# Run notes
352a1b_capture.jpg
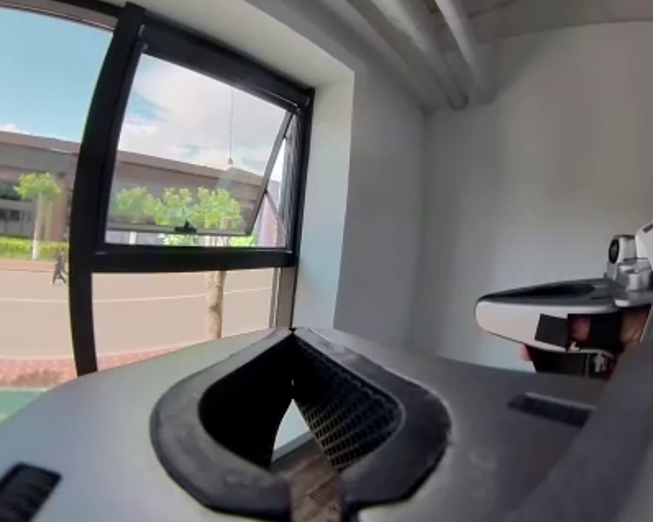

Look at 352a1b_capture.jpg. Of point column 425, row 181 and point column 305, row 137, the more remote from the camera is point column 425, row 181.
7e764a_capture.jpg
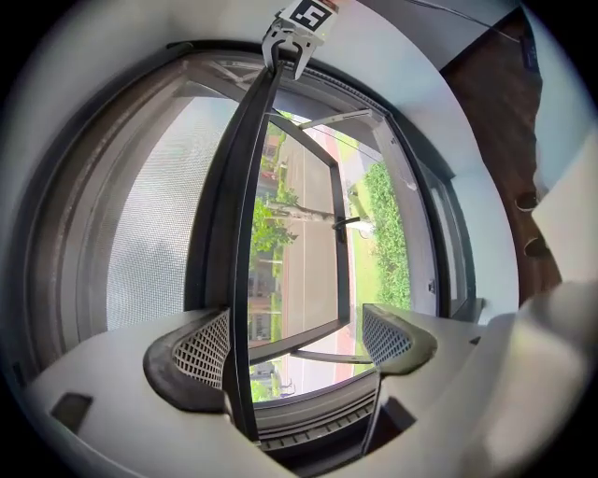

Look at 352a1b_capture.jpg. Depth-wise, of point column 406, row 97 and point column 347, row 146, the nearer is point column 347, row 146.
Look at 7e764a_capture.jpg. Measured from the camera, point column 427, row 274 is 0.28m away.
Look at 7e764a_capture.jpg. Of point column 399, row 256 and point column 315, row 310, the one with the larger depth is point column 399, row 256.
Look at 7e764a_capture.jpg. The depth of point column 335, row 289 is 0.54m.
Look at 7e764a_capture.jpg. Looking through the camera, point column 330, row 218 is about 0.60m away.
